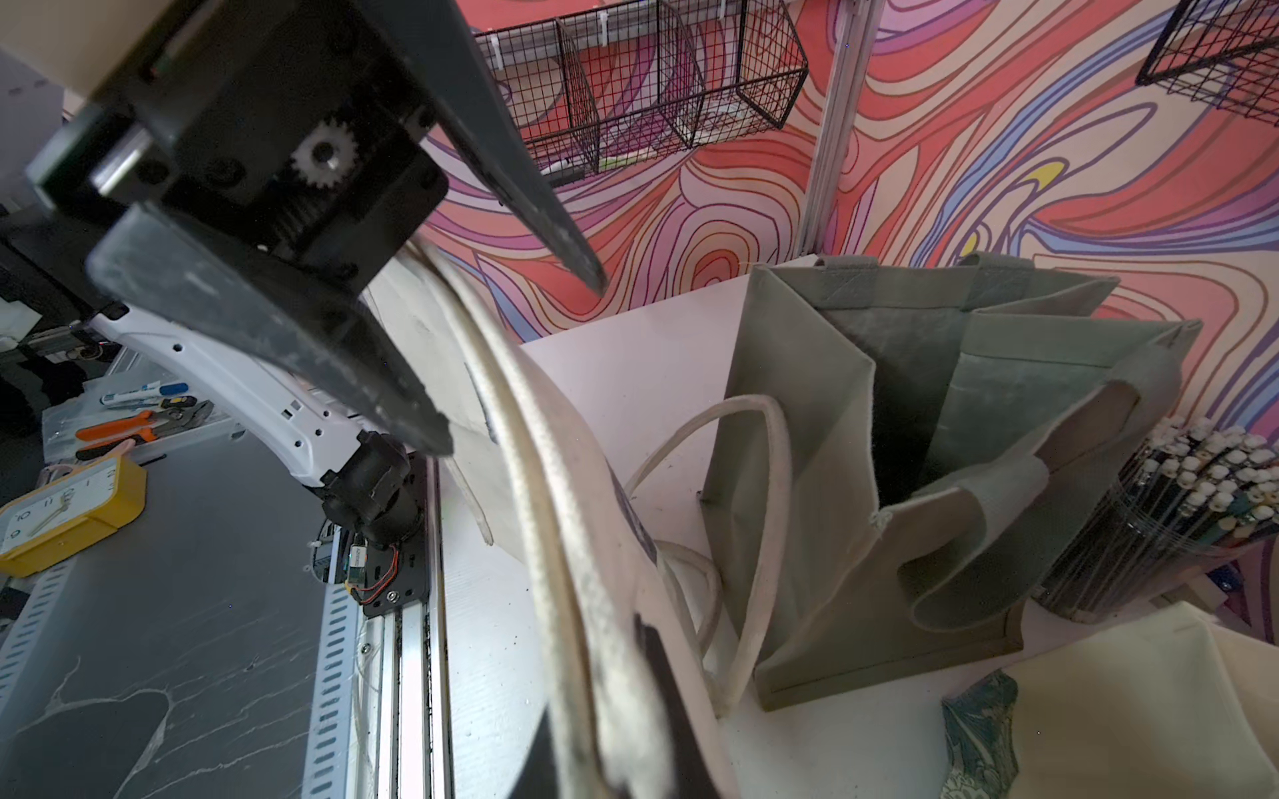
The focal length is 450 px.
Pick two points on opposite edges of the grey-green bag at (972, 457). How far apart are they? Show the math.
True size ≈ 34.1 cm
Endpoints: (953, 267), (993, 655)
Size in pixels = √((993 - 953)² + (655 - 267)²) = 390 px
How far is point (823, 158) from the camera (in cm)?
75.3
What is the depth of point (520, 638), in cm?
46.8
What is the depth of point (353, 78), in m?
0.113
